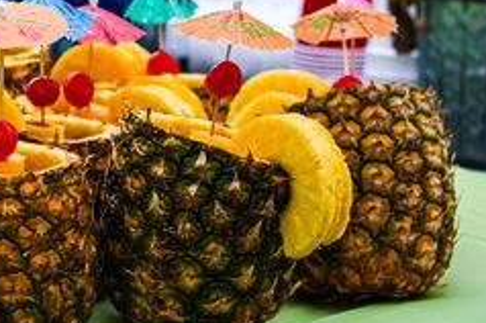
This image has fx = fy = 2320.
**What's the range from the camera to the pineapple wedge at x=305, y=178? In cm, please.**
155.1 cm

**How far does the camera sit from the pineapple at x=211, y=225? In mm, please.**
1538 mm

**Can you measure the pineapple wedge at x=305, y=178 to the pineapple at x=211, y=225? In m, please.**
0.072 m

